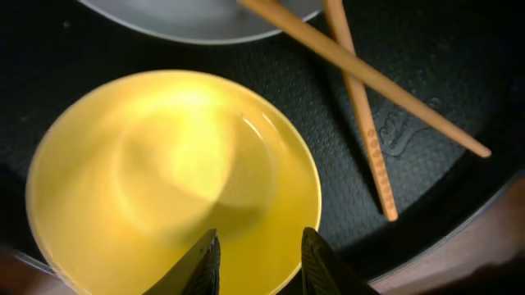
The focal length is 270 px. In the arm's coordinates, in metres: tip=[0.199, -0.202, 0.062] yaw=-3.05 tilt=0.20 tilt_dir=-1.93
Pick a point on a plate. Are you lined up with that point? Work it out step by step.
Plate: at (172, 159)
Going straight down, the gripper lands at: (252, 183)
Error right in the picture ≈ -0.041 m
Error up in the picture ≈ 0.015 m
Picture right, in the arm's axes = (cos(yaw), sin(yaw)) = (cos(-3.05), sin(-3.05)) = (-0.996, -0.091)
Picture up, in the arm's axes = (-sin(yaw), cos(yaw)) = (0.091, -0.996)
Move = error right · picture right + error up · picture up = -0.041 · (-0.996, -0.091) + 0.015 · (0.091, -0.996) = (0.042, -0.011) m
Target = tip + move = (0.199, -0.202) + (0.042, -0.011) = (0.241, -0.213) m
Length of the move = √(0.042² + (-0.011)²) = 0.043 m
Lined up (within 0.02 m)? 0.043 ≥ 0.02, so no
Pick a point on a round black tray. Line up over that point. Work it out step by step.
Round black tray: at (441, 45)
Going straight down, the gripper lands at: (252, 183)
Error right in the picture ≈ 0.111 m
Error up in the picture ≈ 0.075 m
Picture right, in the arm's axes = (cos(yaw), sin(yaw)) = (cos(-3.05), sin(-3.05)) = (-0.996, -0.091)
Picture up, in the arm's axes = (-sin(yaw), cos(yaw)) = (0.091, -0.996)
Move = error right · picture right + error up · picture up = 0.111 · (-0.996, -0.091) + 0.075 · (0.091, -0.996) = (-0.104, -0.085) m
Target = tip + move = (0.199, -0.202) + (-0.104, -0.085) = (0.095, -0.287) m
Length of the move = √((-0.104)² + (-0.085)²) = 0.134 m
Lined up already (within 0.02 m)? 0.134 ≥ 0.02, so no
